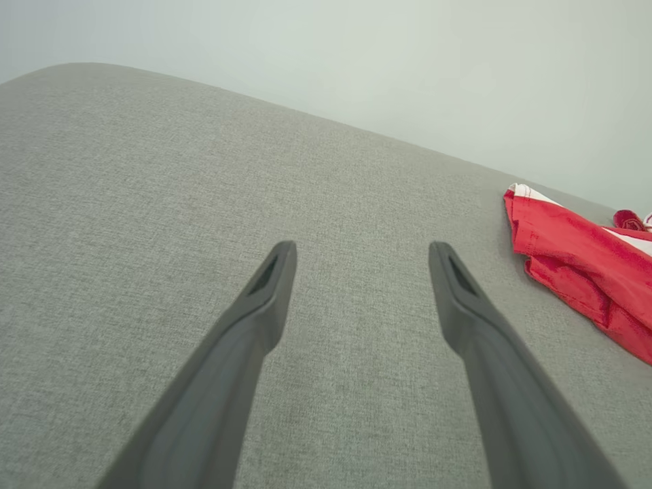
Input: Of the spot at <248, 39> and the spot at <559, 163>, which is a longer way from the camera?
Options: the spot at <248, 39> | the spot at <559, 163>
Output: the spot at <559, 163>
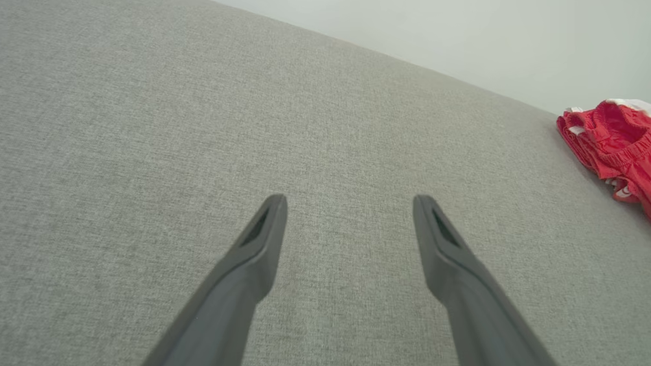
Input: Of the spot at <490, 116> and the spot at <243, 202>, which is a longer way from the camera?
Options: the spot at <490, 116> | the spot at <243, 202>
Output: the spot at <490, 116>
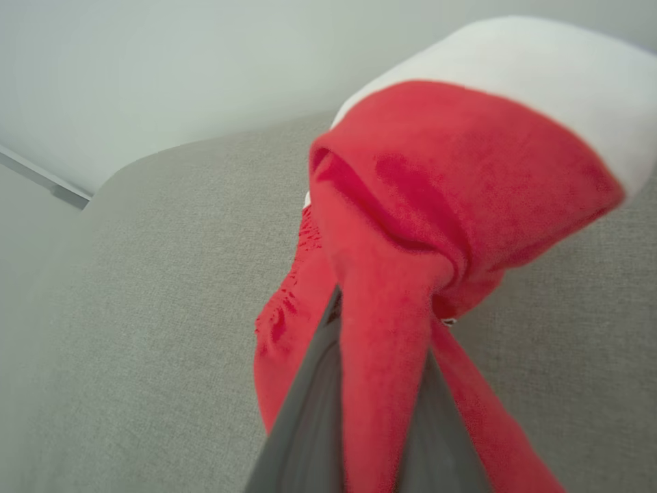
Input: Of the spot at <594, 376> and the spot at <69, 276>, which is a longer way from the camera?
Options: the spot at <594, 376> | the spot at <69, 276>
Output: the spot at <69, 276>
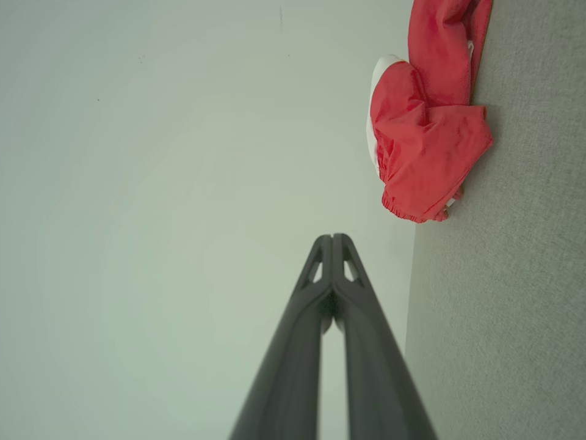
Input: Of the spot at <539, 54> and the spot at <585, 102>, which is a longer way from the camera?
Options: the spot at <539, 54> | the spot at <585, 102>
Output: the spot at <539, 54>
